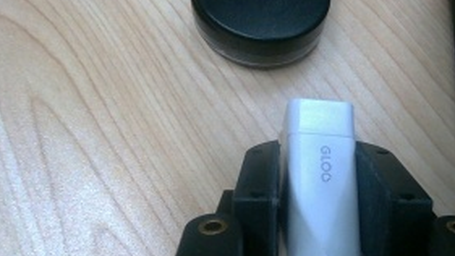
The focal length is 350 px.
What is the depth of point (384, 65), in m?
0.14
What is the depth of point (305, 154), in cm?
9.1
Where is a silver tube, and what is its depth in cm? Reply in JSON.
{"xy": [319, 230], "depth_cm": 8.4}
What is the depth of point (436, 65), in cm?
13.8
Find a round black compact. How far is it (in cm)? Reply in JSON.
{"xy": [261, 0], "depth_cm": 11.8}
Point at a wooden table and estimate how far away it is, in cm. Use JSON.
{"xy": [60, 125], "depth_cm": 11.3}
